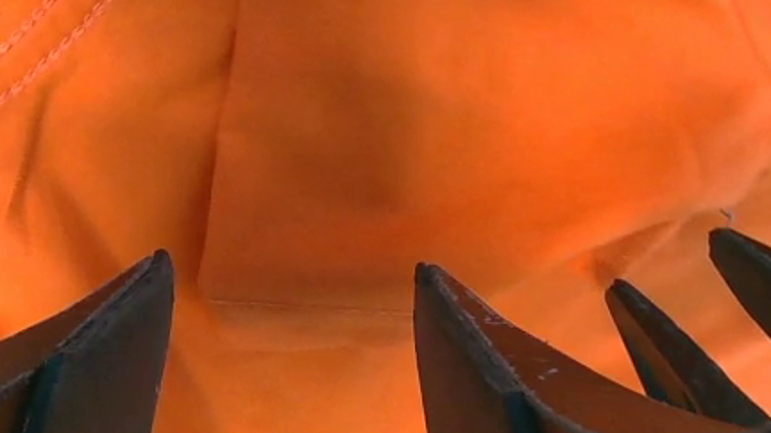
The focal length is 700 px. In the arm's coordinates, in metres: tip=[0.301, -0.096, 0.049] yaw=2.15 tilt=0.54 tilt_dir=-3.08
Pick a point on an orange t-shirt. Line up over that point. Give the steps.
Orange t-shirt: pixel (299, 25)
Where the gripper would land: (261, 214)
Error right in the picture ≈ 0.010 m
Error up in the picture ≈ 0.046 m
Picture right, in the arm's axes = (cos(yaw), sin(yaw)) = (cos(2.15), sin(2.15)) = (-0.547, 0.837)
Picture up, in the arm's axes = (-sin(yaw), cos(yaw)) = (-0.837, -0.547)
Move = error right × picture right + error up × picture up = 0.010 × (-0.547, 0.837) + 0.046 × (-0.837, -0.547) = (-0.044, -0.017) m
Target = tip + move = (0.301, -0.096) + (-0.044, -0.017) = (0.257, -0.113) m
Distance to move = √((-0.044)² + (-0.017)²) = 0.047 m
Lined up already (within 0.02 m)? 0.047 ≥ 0.02, so no
